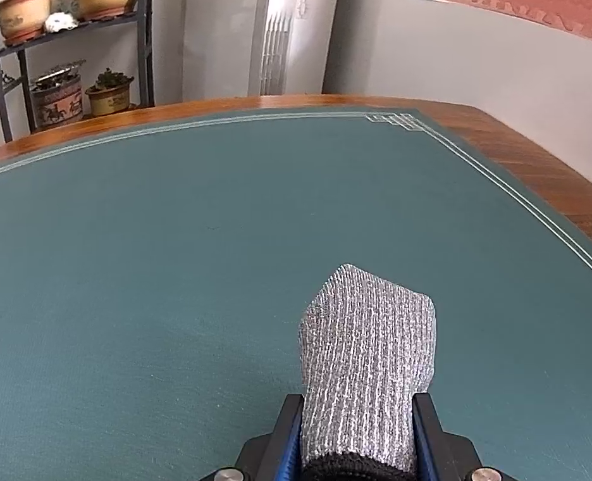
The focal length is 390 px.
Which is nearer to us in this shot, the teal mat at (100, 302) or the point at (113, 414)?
the point at (113, 414)
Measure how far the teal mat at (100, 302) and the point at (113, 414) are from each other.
0.084 m
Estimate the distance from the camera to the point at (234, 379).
0.184 m
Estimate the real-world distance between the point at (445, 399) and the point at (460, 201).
0.228 m
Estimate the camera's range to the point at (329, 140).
0.450 m
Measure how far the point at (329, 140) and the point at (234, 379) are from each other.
0.332 m
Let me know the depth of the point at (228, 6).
1.076 m
